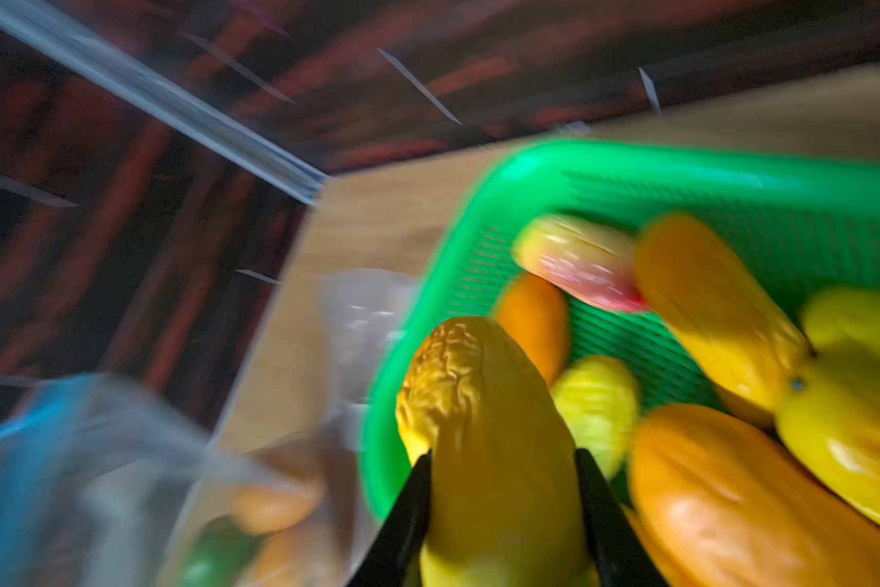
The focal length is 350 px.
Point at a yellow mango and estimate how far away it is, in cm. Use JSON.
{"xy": [477, 412], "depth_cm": 8.7}
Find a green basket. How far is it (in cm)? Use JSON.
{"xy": [817, 222], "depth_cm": 16.4}
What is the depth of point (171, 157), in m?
0.58
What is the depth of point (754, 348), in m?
0.17
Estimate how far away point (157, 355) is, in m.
0.58
